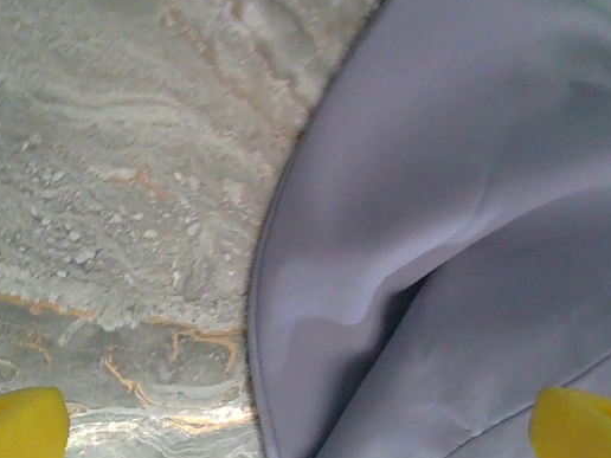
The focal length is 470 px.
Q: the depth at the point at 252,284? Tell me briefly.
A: Around 18.7cm.
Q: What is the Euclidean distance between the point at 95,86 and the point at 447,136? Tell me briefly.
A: Somewhere around 15.0cm.
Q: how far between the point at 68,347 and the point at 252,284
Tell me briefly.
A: 7.0cm
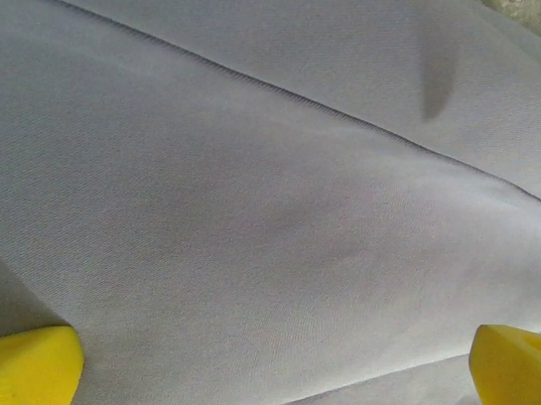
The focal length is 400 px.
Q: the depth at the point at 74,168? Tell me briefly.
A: Around 8.0cm.
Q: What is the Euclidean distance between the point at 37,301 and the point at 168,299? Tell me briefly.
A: Somewhere around 3.0cm.
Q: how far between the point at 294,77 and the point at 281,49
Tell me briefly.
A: 0.7cm
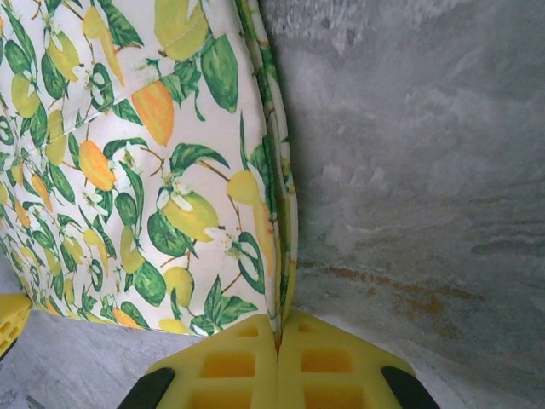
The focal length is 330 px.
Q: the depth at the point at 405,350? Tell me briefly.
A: Around 8.6cm.
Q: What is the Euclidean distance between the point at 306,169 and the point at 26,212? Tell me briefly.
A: Somewhere around 22.2cm.
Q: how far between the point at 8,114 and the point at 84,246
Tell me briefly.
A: 8.8cm
